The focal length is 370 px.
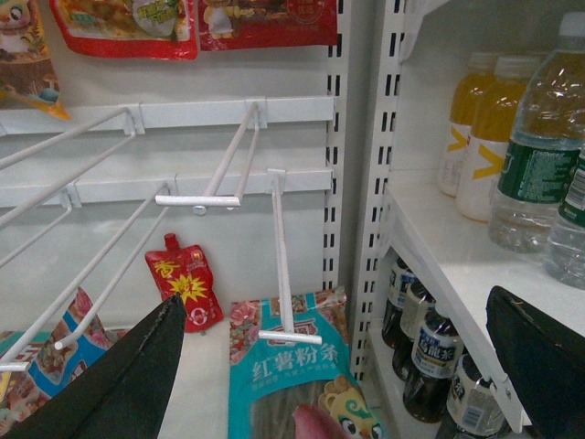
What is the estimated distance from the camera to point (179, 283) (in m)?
0.593

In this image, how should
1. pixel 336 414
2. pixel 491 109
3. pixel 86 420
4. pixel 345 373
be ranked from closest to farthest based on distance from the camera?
1. pixel 86 420
2. pixel 491 109
3. pixel 336 414
4. pixel 345 373

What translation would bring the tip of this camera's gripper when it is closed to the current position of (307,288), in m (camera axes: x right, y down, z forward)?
(0.003, 0.080, 0.552)

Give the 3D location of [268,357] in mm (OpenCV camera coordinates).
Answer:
(-48, 184, 535)

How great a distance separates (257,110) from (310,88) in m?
0.080

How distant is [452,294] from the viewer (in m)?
0.348

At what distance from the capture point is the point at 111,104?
0.452 m

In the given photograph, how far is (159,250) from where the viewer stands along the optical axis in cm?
57.6

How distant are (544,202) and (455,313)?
0.462 feet

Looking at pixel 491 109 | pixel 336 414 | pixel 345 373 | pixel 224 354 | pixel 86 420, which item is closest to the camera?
pixel 86 420

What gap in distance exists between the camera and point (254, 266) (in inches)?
24.17

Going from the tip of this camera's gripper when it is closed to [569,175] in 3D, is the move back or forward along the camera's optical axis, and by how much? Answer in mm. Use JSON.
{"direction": "forward", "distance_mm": 236}

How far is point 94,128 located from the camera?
45.2 cm

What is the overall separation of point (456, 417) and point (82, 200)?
546 mm

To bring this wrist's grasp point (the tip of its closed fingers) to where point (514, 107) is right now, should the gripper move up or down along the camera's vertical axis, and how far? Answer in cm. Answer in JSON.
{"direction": "up", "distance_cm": 15.3}

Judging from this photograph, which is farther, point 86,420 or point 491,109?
point 491,109

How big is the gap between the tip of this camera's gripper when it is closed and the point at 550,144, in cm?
33.4

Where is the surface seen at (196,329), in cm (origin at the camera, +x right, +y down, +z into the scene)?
(-17.5, 16.7, 61.8)

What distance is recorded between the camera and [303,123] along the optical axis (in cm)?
50.0

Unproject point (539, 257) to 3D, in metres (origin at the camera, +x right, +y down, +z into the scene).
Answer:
(0.251, 0.028, 0.384)

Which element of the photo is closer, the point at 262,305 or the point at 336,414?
the point at 336,414

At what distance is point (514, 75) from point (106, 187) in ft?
1.648

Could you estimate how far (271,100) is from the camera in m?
0.455

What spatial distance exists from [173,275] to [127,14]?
36.4cm

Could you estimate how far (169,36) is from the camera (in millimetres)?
397

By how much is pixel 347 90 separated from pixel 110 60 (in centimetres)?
30.0
